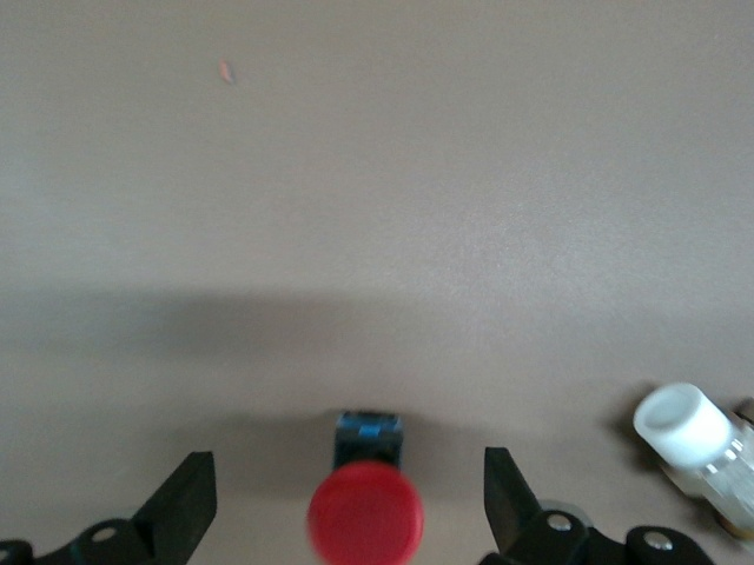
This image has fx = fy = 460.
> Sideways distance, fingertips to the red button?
Right by 0.5 centimetres
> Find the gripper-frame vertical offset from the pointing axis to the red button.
Down by 1.3 centimetres
